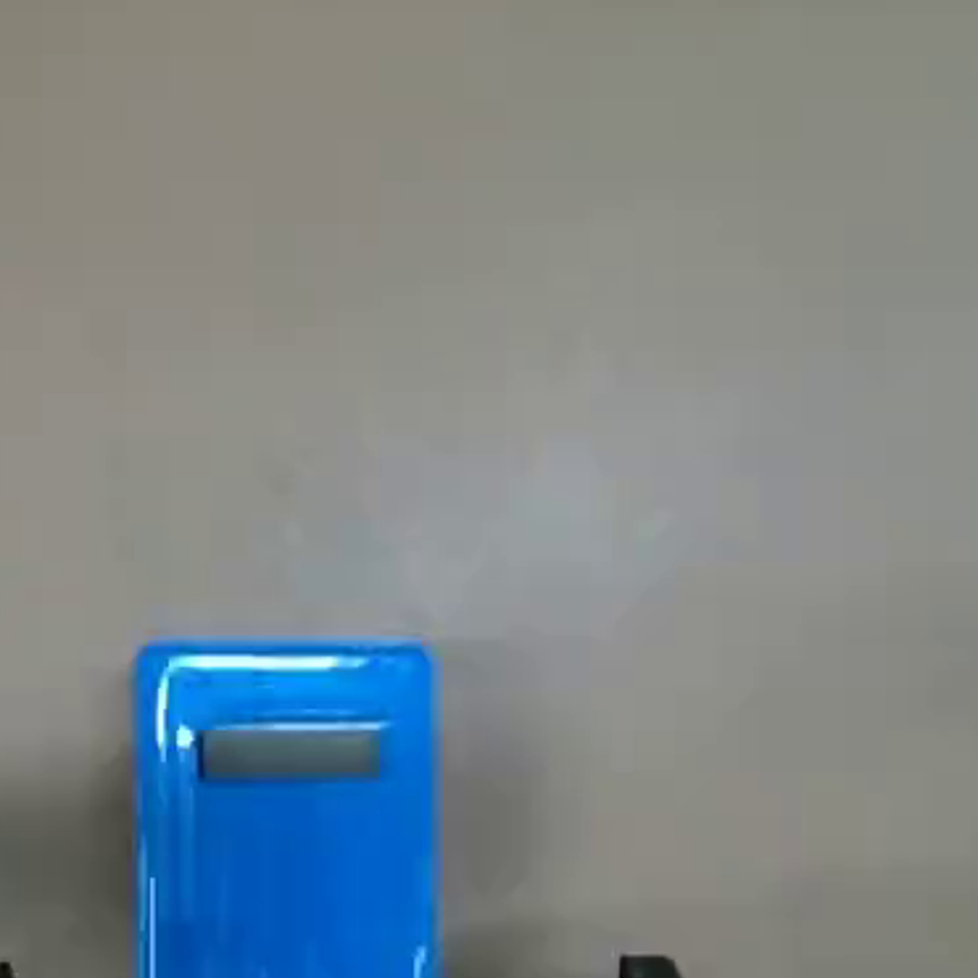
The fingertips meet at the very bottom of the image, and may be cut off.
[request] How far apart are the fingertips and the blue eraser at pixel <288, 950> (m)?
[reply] approximately 0.015 meters
